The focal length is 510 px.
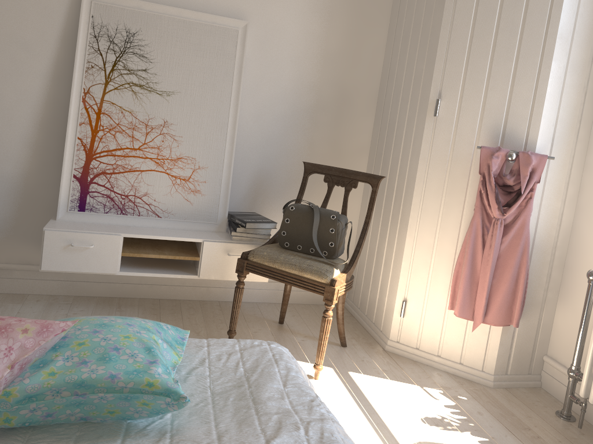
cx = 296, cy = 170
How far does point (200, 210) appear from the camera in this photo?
2.76m

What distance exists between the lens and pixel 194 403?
1055 millimetres

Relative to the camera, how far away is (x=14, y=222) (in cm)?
265

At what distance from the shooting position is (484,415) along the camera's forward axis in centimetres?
214

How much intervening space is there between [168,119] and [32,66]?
714mm

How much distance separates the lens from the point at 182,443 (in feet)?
2.80

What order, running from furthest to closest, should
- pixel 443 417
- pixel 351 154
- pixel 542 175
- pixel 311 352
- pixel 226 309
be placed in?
pixel 351 154, pixel 226 309, pixel 311 352, pixel 542 175, pixel 443 417

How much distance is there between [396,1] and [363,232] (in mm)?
1411

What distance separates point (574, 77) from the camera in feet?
7.55

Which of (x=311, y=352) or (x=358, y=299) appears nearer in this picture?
(x=311, y=352)

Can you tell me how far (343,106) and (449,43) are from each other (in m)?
0.78

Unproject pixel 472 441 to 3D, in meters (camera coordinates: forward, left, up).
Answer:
(1.93, -0.67, -1.03)

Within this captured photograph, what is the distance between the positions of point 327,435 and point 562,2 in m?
2.10

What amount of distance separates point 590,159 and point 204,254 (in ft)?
6.23

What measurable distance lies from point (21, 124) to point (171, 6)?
0.98 metres

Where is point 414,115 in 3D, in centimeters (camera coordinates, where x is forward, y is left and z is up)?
(265, -61, 28)

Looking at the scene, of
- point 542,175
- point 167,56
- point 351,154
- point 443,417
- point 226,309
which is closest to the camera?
point 443,417

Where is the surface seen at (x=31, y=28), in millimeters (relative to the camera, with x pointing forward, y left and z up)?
(2555, 1325, 711)

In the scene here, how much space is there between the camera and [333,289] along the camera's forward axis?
2198 mm

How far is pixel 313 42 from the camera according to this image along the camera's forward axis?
295 centimetres

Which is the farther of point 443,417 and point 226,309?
point 226,309

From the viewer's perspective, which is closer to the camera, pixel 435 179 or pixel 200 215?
pixel 435 179

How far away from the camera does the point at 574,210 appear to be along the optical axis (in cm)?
240
